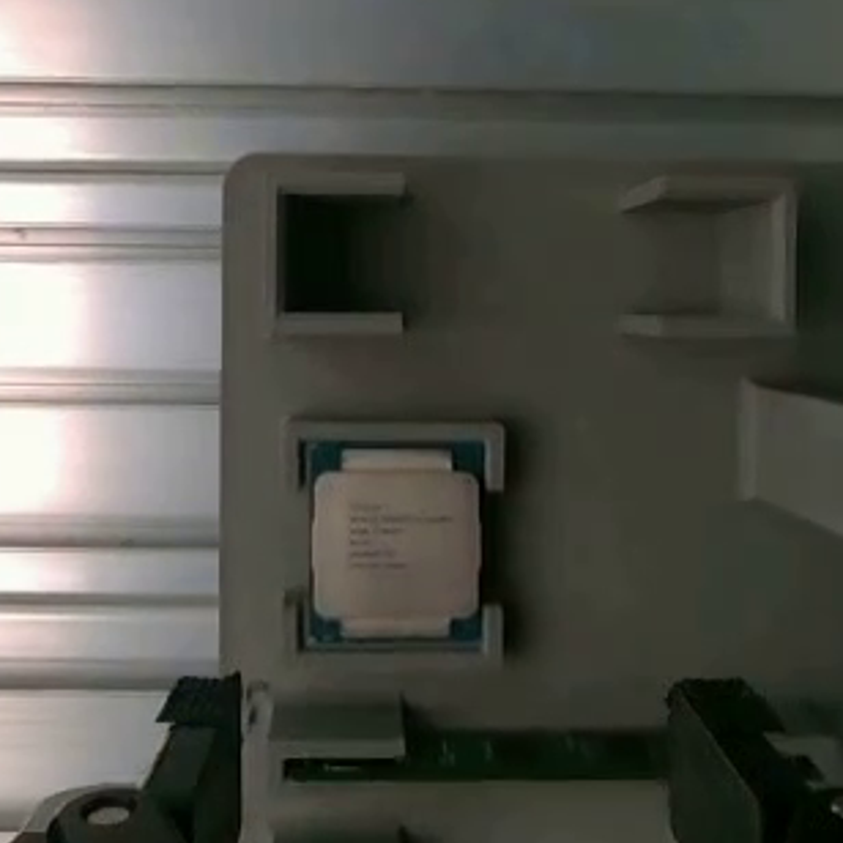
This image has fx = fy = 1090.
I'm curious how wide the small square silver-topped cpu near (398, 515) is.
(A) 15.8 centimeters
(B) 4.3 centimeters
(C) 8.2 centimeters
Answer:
B
